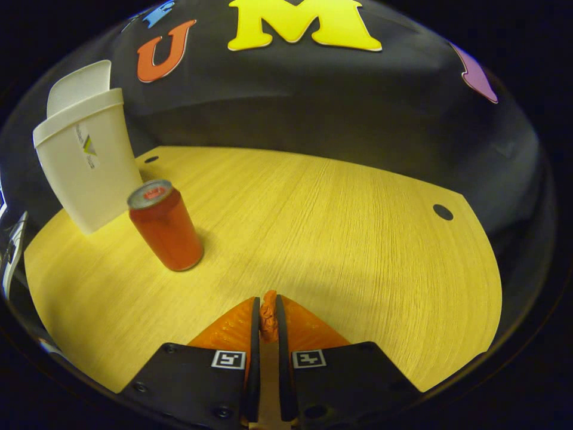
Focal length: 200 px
From the viewpoint of this photo, the surface at (165,94) is 39.5cm away.
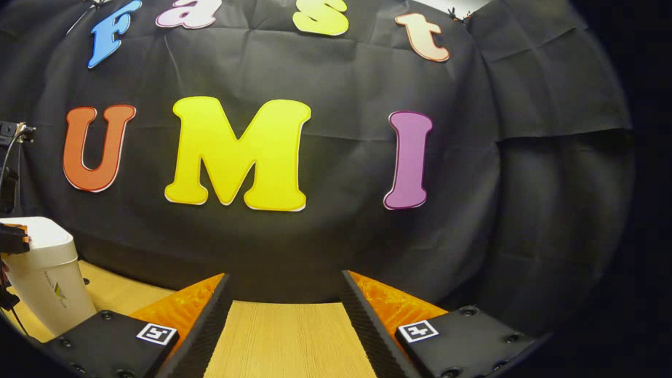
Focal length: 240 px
From the viewpoint of this photo, the surface at (460,299) is 80.7cm away.
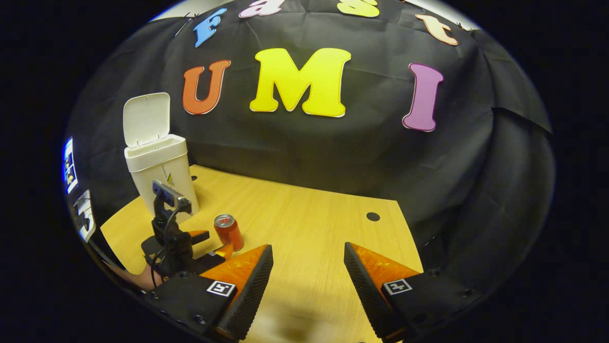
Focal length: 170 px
From the viewpoint of this photo, the surface at (252,254) is 12.3cm away.
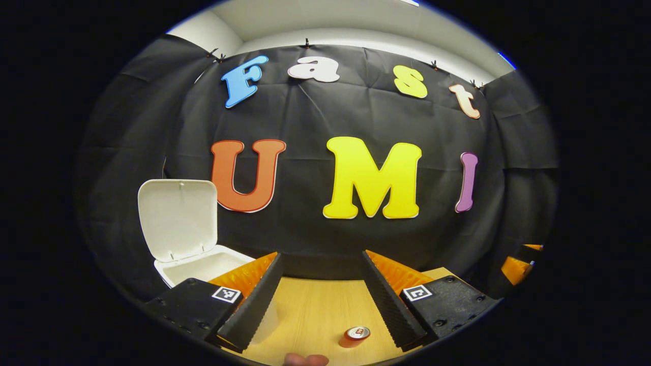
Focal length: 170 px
From the viewpoint of this photo, the wooden desktop located at (315,310) is 38.9cm away.
